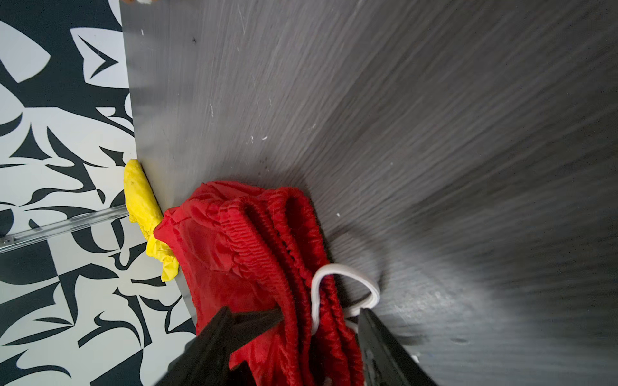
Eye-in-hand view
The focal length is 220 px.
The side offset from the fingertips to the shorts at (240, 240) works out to 3.8 cm to the left.
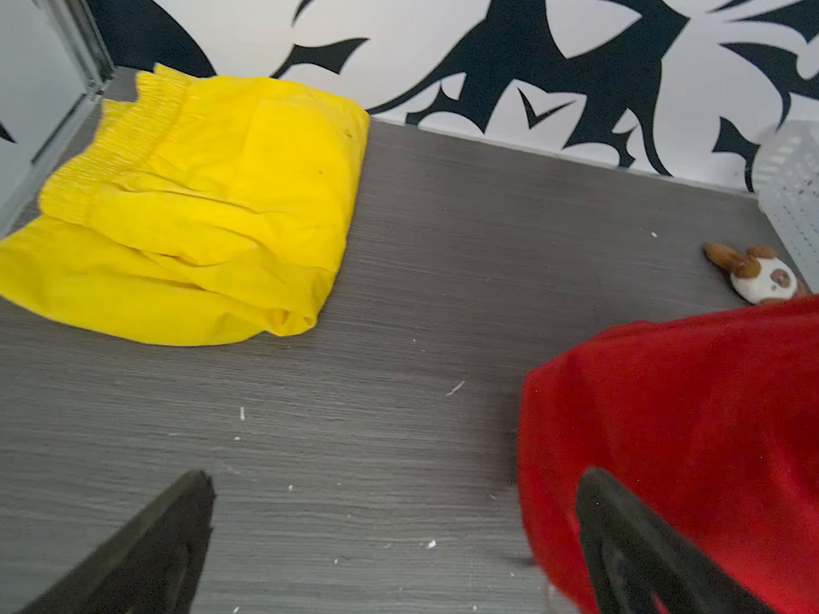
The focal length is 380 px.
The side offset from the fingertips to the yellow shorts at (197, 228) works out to 16.7 cm to the left.
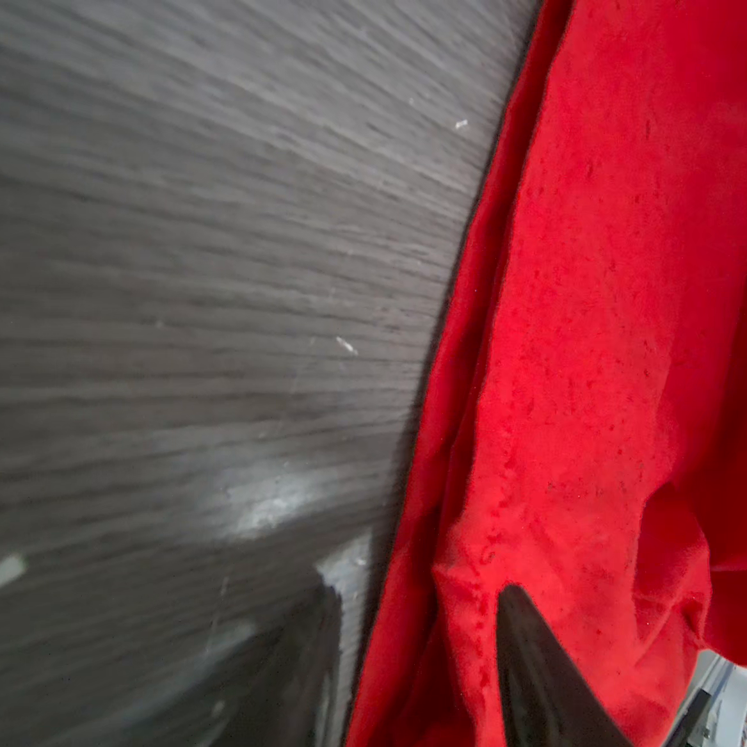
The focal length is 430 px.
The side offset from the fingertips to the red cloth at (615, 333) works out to 6.7 cm to the right.
